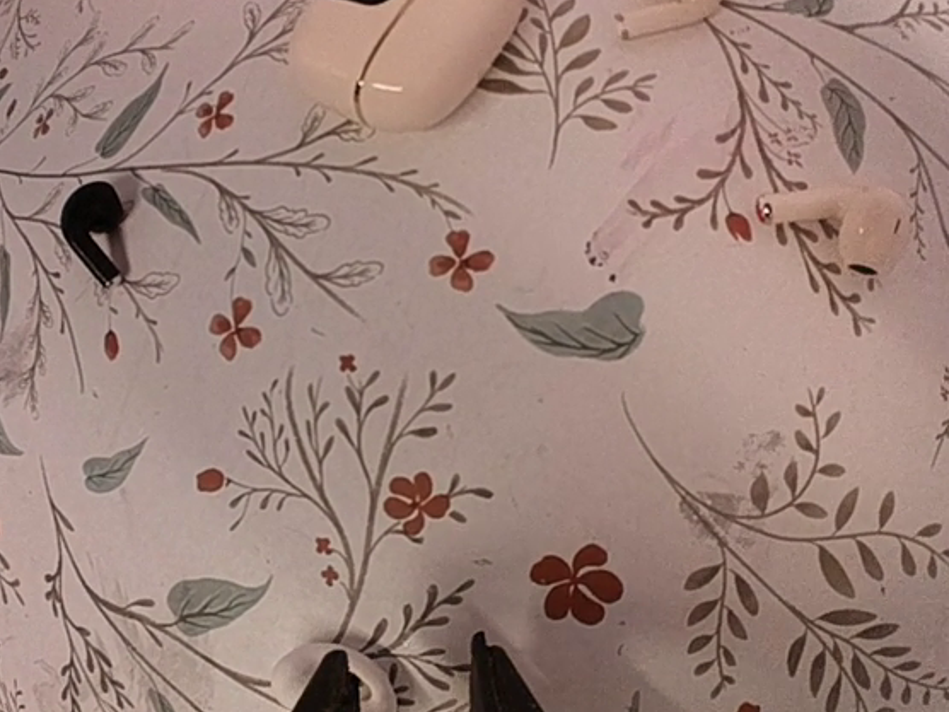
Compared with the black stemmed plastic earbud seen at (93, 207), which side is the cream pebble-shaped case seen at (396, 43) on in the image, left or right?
Right.
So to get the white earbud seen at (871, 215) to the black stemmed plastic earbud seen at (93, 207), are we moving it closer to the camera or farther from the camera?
Farther.
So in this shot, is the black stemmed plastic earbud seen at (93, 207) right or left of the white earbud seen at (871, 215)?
Left.
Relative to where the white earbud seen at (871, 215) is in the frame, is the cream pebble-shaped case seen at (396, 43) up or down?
Up.
